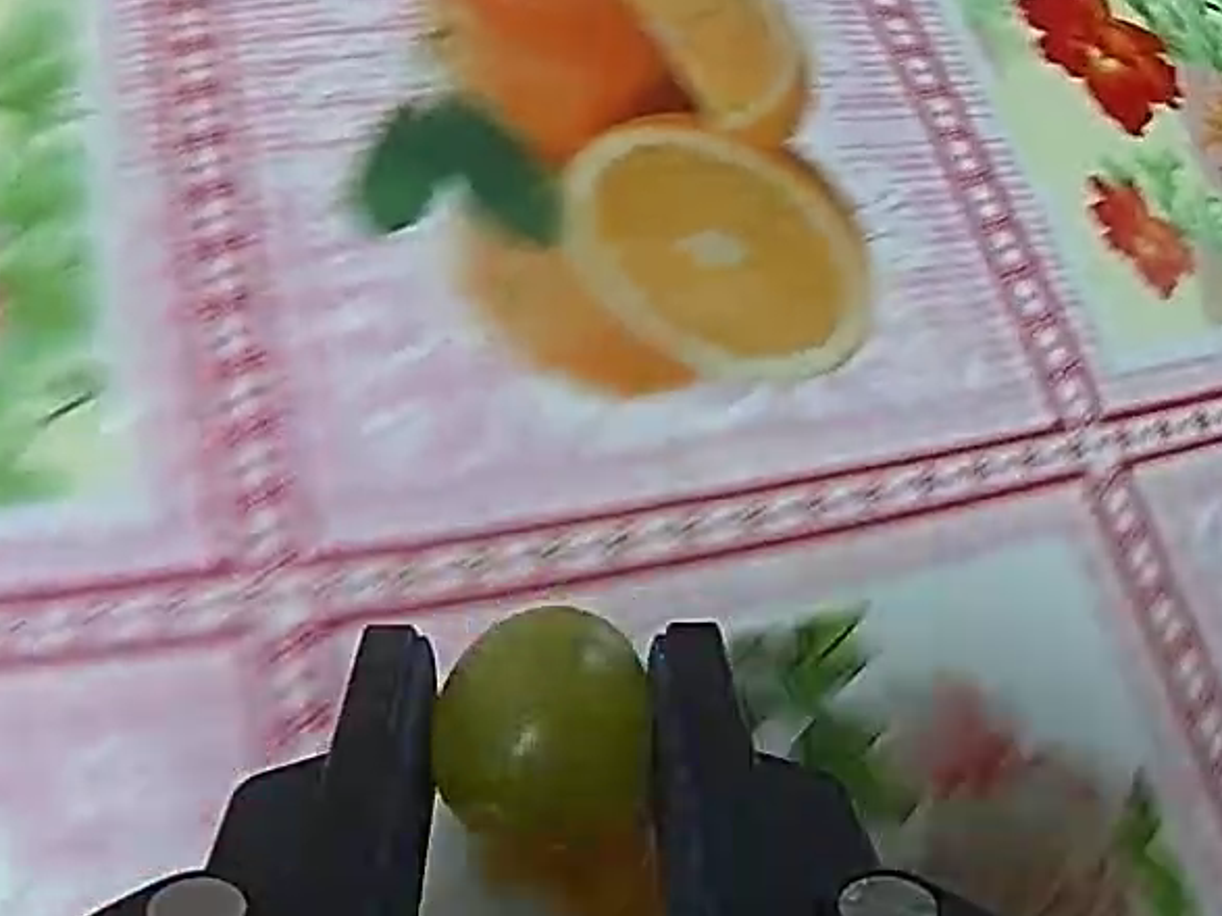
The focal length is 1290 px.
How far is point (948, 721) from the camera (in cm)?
15.7
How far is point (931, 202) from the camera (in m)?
0.202
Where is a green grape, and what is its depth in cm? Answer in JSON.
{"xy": [548, 700], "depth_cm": 11.5}
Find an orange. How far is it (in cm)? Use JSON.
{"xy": [731, 53], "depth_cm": 21.0}
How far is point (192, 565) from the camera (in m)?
0.148
